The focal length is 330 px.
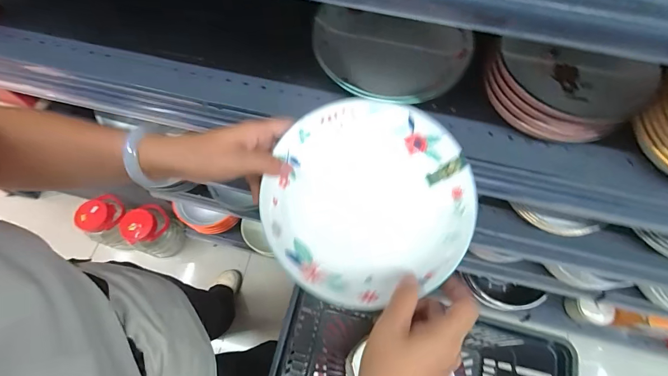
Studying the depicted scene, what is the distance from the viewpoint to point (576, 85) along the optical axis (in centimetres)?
38.8

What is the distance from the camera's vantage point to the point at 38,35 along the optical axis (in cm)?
46.7

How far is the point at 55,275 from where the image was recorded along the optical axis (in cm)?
23.6

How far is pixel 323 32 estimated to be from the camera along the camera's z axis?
42.5cm

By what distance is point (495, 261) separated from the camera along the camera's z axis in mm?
753

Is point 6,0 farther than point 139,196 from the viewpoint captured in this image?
No

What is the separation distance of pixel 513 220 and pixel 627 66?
0.311 metres

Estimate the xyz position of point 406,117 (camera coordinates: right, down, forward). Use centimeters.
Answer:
(7.5, -7.4, 34.7)

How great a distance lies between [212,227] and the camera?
1.014m

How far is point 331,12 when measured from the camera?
44.5cm

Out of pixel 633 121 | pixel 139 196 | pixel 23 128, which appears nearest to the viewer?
pixel 23 128

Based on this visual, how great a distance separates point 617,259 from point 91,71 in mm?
874

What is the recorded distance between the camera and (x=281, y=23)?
0.479 m

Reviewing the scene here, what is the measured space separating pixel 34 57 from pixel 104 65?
3.32 inches

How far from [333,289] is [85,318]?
0.188 meters

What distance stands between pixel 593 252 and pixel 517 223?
130 millimetres

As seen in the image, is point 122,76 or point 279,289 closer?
point 122,76

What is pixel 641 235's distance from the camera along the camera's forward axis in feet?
1.876

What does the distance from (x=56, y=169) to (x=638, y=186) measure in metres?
0.630

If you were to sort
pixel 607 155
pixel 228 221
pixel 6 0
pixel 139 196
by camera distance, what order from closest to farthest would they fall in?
1. pixel 607 155
2. pixel 6 0
3. pixel 228 221
4. pixel 139 196

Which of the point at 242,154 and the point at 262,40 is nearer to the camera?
the point at 242,154

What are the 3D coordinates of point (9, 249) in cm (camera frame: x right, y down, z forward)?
(-21.7, 4.1, 22.1)

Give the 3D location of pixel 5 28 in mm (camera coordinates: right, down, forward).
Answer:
(-459, -223, 463)
